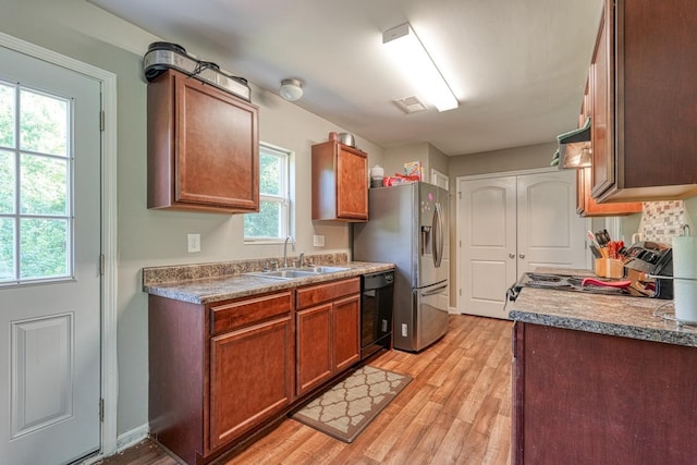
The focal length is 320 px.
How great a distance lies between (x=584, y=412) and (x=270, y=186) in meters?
2.55

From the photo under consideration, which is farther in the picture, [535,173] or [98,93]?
[535,173]

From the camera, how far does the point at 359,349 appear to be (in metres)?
2.76

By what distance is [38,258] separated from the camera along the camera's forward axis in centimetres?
152

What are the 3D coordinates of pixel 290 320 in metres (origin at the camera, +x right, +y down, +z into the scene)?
(-0.37, 0.56, 2.02)

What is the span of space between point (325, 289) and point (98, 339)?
1.34m

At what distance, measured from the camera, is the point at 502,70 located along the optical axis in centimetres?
235

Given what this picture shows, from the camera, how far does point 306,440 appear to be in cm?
184

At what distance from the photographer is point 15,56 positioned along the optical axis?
4.77 feet

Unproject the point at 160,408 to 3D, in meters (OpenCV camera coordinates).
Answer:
(-1.07, 1.01, 1.81)

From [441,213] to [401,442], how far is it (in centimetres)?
242

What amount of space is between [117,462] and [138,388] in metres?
0.35

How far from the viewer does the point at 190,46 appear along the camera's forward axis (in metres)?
2.07

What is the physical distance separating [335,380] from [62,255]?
195 cm

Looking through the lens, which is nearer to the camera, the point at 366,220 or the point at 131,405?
the point at 131,405

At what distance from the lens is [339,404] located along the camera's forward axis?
221cm

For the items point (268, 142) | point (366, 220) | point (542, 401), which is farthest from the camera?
point (366, 220)

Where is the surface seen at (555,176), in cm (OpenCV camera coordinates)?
(269, -72, 411)

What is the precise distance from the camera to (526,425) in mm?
1152

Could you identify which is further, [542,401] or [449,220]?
[449,220]

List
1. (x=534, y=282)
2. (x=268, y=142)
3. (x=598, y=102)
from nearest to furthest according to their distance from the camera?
(x=598, y=102) → (x=534, y=282) → (x=268, y=142)

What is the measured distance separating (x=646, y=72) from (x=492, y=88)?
1.81 m

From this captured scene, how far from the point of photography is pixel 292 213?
2975mm
